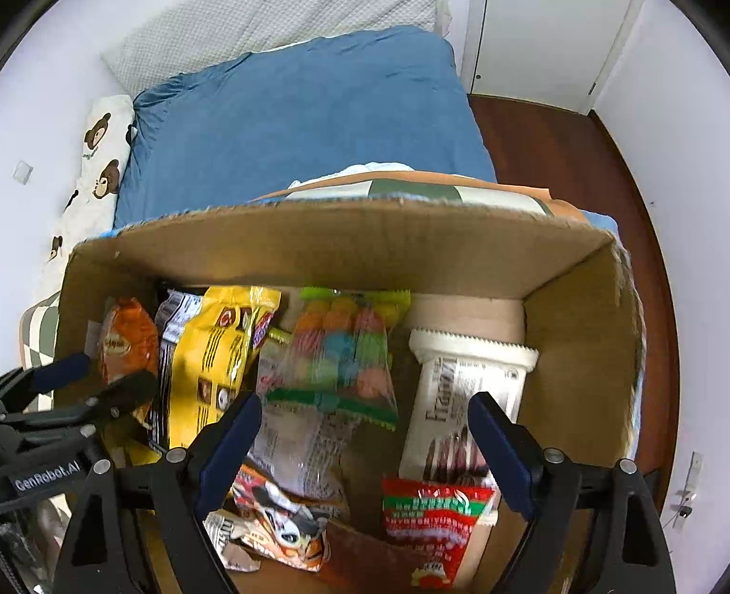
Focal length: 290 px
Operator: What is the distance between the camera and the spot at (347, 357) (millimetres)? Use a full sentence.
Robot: The range from the camera to the spot at (347, 357) is 154 millimetres.
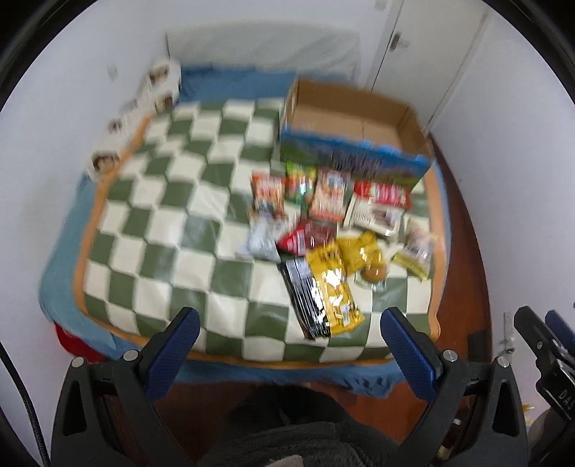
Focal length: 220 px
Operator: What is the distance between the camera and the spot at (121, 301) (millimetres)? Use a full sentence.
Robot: The range from the camera to the spot at (121, 301) is 286 millimetres.
